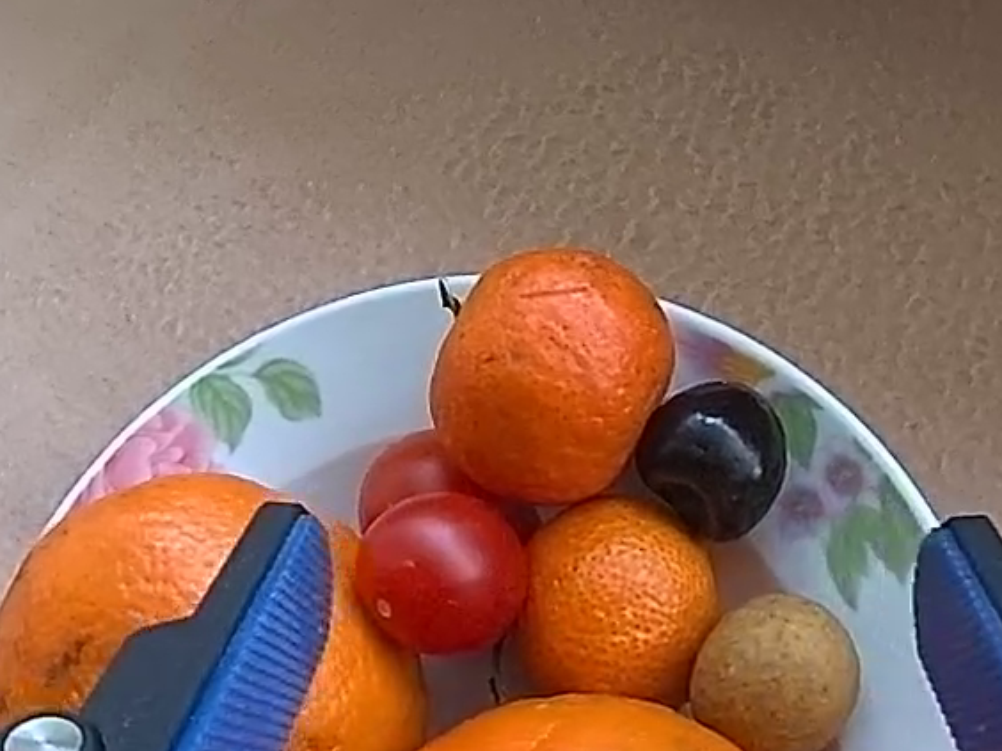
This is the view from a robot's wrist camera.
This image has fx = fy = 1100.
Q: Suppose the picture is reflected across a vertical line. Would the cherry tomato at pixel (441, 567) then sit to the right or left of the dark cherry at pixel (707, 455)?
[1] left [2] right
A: 2
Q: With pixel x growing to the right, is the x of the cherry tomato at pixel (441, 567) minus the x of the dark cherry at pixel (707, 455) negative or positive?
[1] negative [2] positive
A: 1
